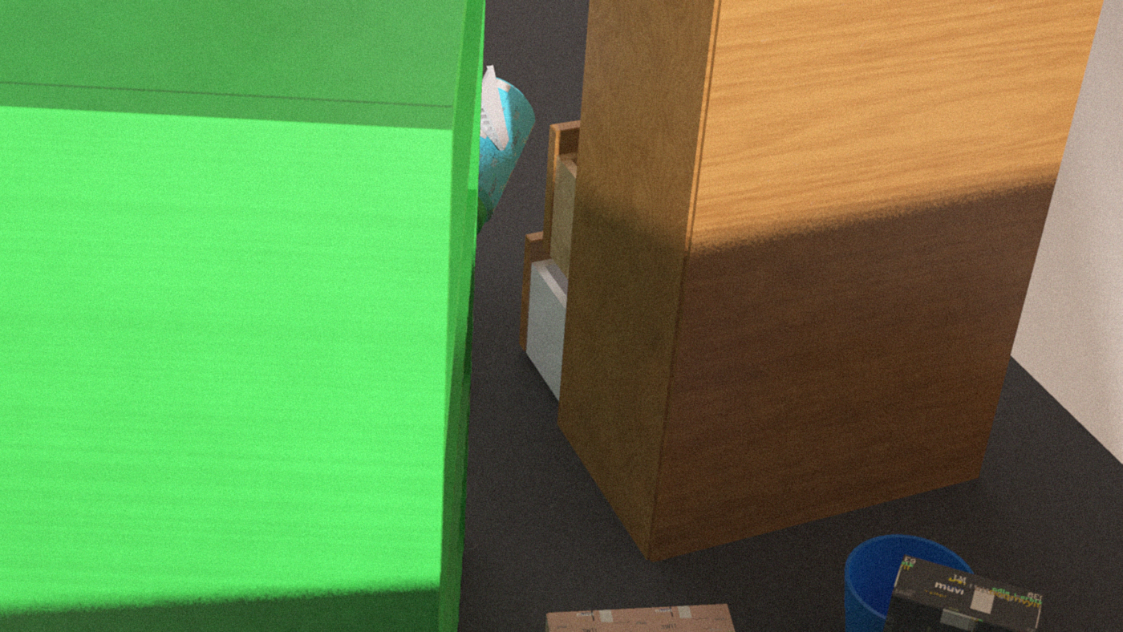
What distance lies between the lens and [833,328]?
1.231 metres

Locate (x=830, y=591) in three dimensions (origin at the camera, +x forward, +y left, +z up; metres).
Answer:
(1.282, -0.199, -0.204)

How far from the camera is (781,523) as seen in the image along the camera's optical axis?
133.1 centimetres

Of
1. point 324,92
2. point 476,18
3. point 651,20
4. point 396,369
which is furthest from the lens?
point 651,20

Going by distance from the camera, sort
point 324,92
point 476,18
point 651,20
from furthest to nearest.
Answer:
point 651,20, point 476,18, point 324,92

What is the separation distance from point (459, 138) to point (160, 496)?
0.277 meters

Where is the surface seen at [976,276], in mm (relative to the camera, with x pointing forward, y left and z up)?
(1261, -302, 29)

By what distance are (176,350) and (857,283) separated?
690 mm

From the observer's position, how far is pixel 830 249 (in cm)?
118.5

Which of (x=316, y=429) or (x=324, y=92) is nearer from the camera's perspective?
(x=324, y=92)

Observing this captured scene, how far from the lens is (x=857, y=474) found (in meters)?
1.334

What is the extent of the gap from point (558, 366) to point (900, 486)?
29.0cm

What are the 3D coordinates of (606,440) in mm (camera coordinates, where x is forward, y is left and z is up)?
(1327, -35, -95)

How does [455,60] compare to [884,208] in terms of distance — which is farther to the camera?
[884,208]

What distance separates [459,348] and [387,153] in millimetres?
405

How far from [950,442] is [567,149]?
0.377m

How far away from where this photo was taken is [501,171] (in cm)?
148.0

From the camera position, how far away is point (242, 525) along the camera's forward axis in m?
0.667

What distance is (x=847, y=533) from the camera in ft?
4.379

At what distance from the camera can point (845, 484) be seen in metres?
1.335

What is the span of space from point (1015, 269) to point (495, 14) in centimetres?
92.5

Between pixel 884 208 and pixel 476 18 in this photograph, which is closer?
pixel 476 18

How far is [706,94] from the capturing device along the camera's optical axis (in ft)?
3.515
